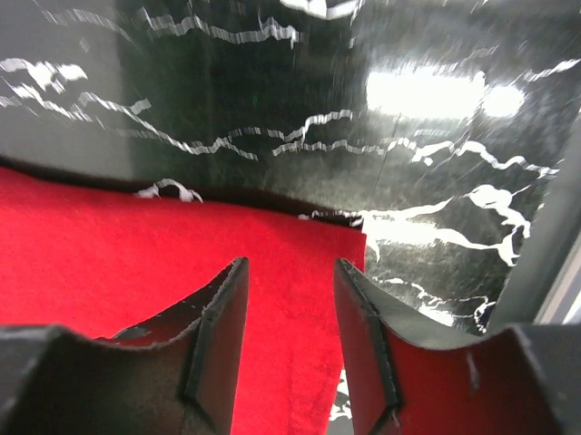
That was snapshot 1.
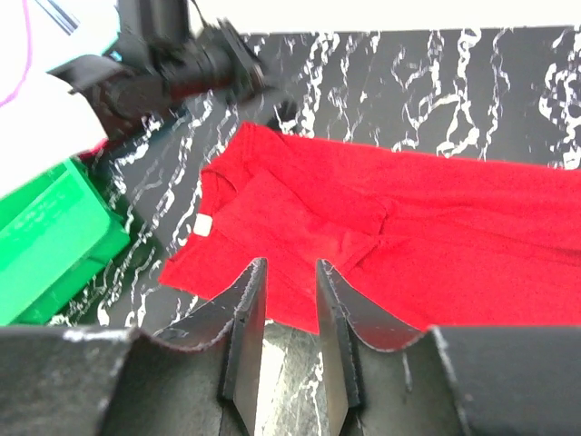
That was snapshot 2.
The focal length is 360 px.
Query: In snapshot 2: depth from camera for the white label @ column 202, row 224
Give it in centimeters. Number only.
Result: 49.7
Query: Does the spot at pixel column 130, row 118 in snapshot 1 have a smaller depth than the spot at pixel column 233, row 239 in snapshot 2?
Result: Yes
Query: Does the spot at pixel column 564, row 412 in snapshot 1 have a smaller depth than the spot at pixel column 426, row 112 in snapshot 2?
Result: Yes
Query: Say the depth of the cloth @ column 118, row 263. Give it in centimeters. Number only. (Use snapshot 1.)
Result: 20.7
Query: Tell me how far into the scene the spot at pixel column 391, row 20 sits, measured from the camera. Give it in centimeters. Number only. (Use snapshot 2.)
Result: 53.4
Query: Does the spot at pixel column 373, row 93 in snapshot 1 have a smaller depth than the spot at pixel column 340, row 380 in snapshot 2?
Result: No
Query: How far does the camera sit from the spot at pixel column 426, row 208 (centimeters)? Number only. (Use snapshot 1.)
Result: 18.5
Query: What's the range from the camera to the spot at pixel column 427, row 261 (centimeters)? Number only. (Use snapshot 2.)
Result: 39.2
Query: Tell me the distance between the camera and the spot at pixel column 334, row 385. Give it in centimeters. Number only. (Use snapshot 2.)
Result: 8.5
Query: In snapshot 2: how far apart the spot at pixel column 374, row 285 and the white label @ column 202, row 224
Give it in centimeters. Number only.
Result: 25.0
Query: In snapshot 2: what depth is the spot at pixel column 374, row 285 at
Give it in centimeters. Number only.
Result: 39.5
